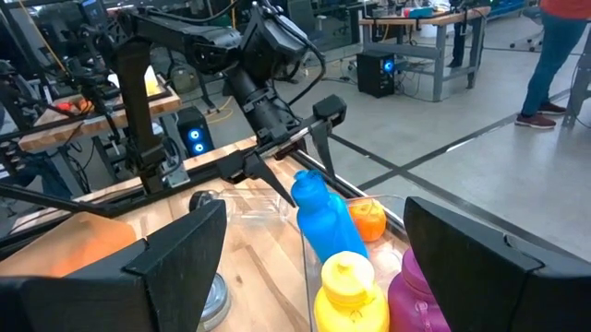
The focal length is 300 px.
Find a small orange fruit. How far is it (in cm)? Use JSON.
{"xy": [368, 218], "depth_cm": 52.3}
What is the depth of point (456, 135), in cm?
265.6
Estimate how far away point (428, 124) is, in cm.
289.8
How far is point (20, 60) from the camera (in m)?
2.437
